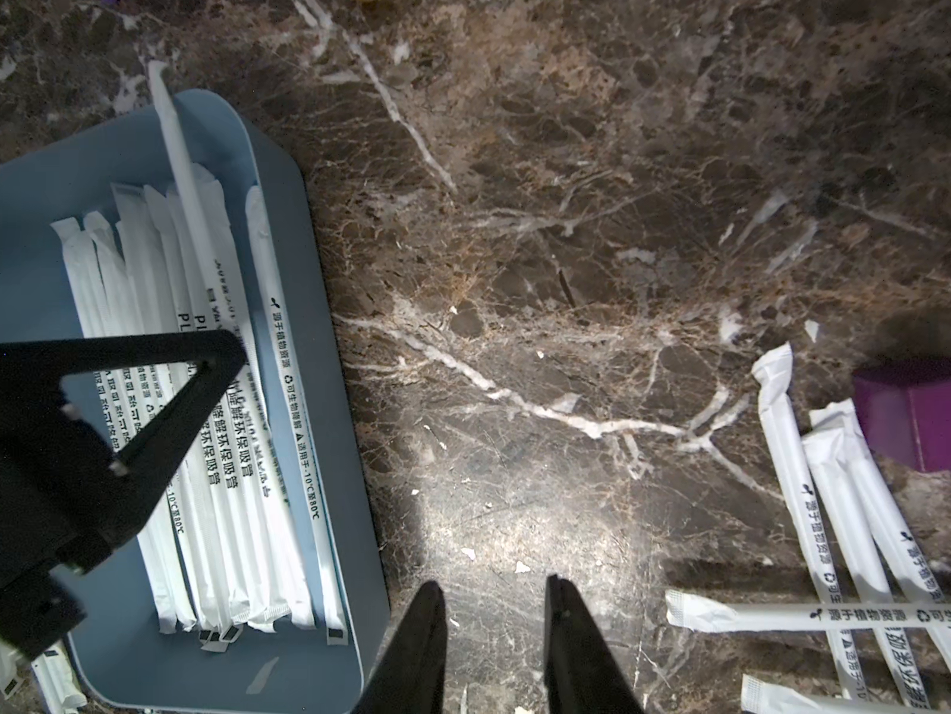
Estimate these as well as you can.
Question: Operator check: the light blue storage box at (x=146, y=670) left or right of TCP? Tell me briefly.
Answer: The light blue storage box at (x=146, y=670)? left.

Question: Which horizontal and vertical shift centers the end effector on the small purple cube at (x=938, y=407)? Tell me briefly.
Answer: The offset is 0.148 m right and 0.017 m up.

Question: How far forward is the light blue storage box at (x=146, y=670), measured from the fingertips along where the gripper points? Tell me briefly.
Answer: 0.073 m in the pointing direction.

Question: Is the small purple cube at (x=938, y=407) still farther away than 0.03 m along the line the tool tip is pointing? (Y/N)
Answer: Y

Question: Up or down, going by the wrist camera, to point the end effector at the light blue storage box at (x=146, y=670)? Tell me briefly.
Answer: Go down.

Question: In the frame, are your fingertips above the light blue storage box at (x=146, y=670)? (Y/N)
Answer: Y.

